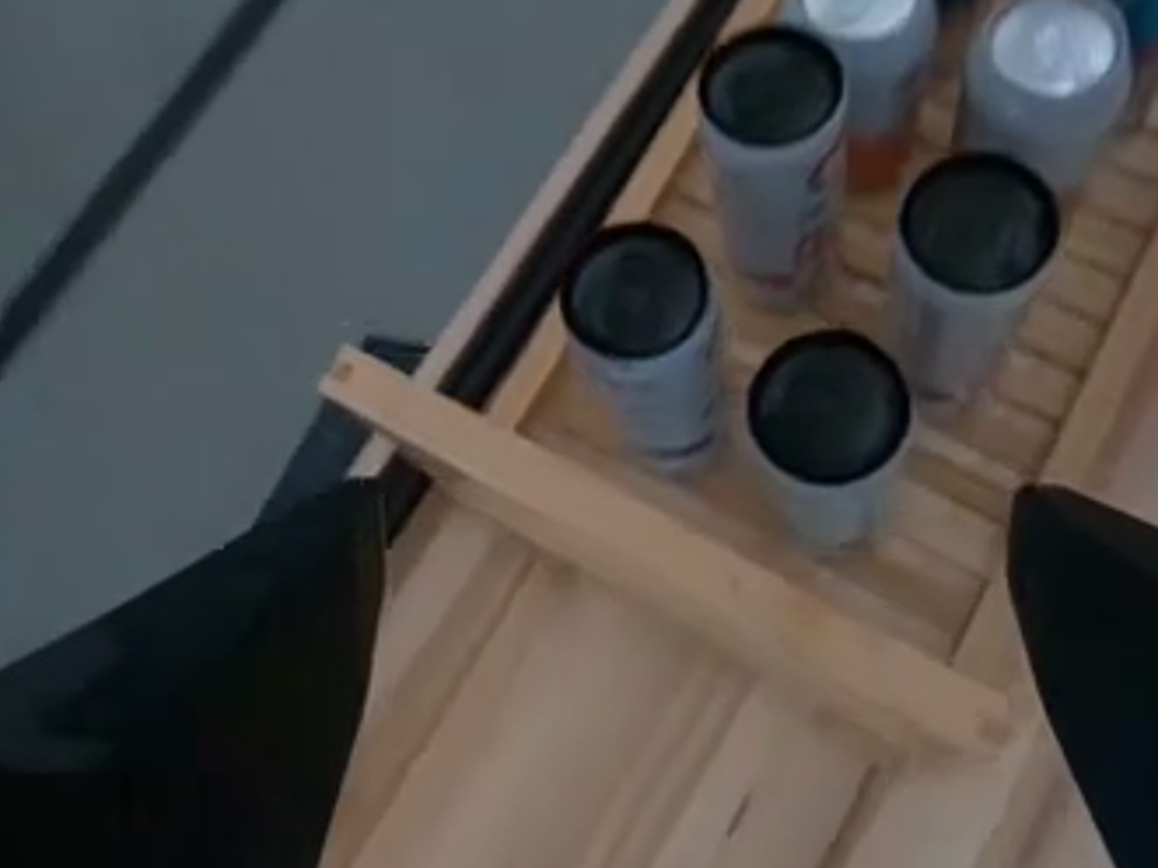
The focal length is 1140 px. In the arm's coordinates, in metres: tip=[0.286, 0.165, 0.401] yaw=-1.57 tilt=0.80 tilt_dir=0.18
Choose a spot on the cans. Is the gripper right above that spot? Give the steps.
Cans: pixel (834, 414)
Where the gripper would land: (821, 799)
Error right in the picture ≈ 0.015 m
Error up in the picture ≈ 0.110 m
Picture right, in the arm's axes = (cos(yaw), sin(yaw)) = (cos(-1.57), sin(-1.57)) = (0.001, -1.000)
Picture up, in the arm's axes = (-sin(yaw), cos(yaw)) = (1.000, 0.001)
Move = error right × picture right + error up × picture up = 0.015 × (0.001, -1.000) + 0.110 × (1.000, 0.001) = (0.110, -0.015) m
New position = tip + move = (0.286, 0.165) + (0.110, -0.015) = (0.396, 0.150) m
Length of the move = √(0.110² + (-0.015)²) = 0.111 m
Lined up (within 0.02 m)? 0.111 ≥ 0.02, so no
